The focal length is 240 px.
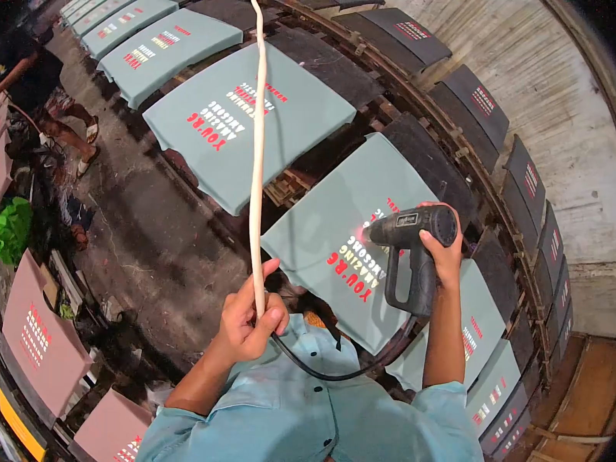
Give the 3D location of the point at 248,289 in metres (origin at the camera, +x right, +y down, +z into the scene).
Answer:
(-0.056, 0.055, 0.216)

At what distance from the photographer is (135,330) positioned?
3.727ft

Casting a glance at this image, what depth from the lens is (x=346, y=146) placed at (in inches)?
33.05

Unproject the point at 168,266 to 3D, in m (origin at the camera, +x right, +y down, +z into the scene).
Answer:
(-0.856, 0.209, 1.266)

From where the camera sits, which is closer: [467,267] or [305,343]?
[305,343]

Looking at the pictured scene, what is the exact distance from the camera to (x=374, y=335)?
1.712ft

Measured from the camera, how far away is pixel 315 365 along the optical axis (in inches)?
12.09

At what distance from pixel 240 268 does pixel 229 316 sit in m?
1.197

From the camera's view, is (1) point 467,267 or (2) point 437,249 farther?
(1) point 467,267

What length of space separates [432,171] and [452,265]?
41.4 cm

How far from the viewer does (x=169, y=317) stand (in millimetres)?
1215

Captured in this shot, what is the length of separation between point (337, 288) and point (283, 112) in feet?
1.480

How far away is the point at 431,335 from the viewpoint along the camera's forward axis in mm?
357

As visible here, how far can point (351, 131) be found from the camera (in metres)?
0.852

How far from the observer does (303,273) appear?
0.508 m

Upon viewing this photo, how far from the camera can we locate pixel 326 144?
817mm

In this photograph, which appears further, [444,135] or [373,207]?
[444,135]

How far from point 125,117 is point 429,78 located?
98.65 inches

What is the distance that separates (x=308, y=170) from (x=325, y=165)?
6.3 centimetres

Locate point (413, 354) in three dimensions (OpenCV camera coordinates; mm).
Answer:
(293, 328, 535)

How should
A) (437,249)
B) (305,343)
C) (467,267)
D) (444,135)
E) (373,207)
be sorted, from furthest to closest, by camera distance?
1. (444,135)
2. (467,267)
3. (373,207)
4. (305,343)
5. (437,249)

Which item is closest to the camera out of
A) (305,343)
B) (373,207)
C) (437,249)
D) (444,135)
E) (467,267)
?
(437,249)

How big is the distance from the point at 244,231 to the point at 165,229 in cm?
53.4
